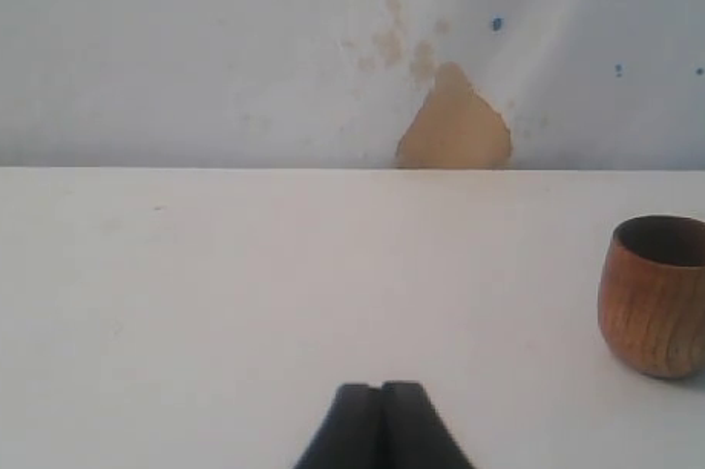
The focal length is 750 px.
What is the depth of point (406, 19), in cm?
61.5
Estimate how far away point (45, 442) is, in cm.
35.3
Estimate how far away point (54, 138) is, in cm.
69.6
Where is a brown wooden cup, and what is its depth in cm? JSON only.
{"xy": [668, 295], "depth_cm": 34.8}
